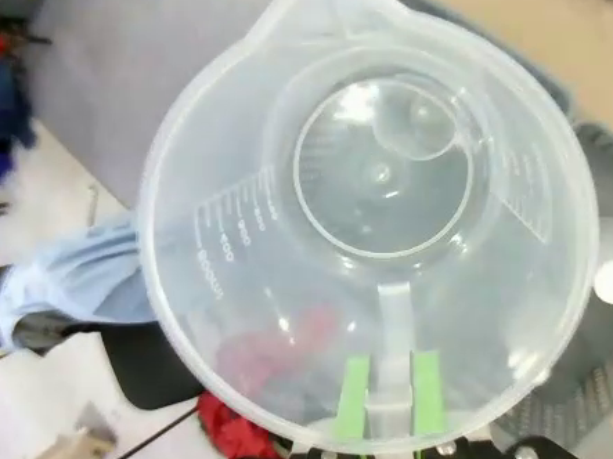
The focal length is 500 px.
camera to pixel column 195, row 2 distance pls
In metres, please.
1.77 meters
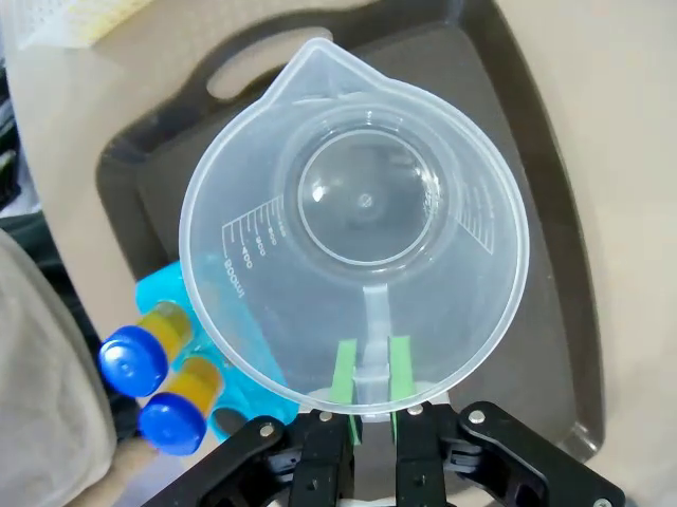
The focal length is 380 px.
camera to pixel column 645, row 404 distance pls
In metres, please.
0.27 meters
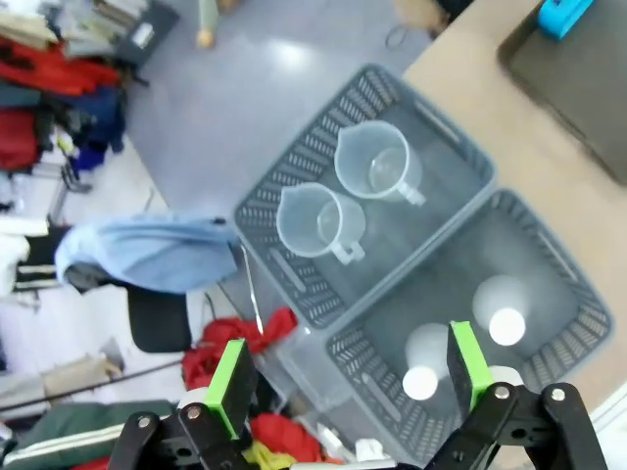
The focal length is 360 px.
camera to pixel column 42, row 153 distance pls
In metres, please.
2.00 meters
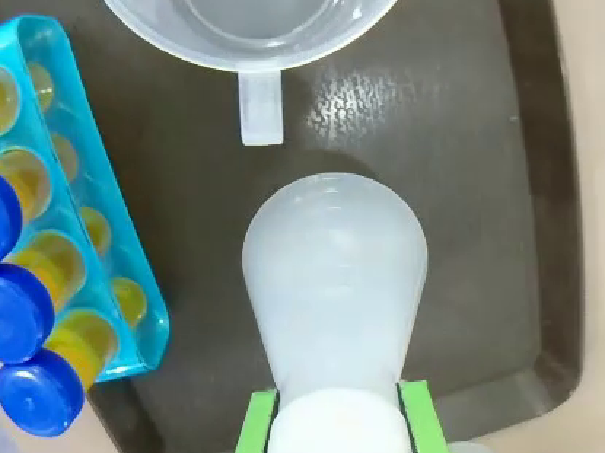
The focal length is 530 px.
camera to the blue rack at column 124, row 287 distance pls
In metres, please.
0.24 meters
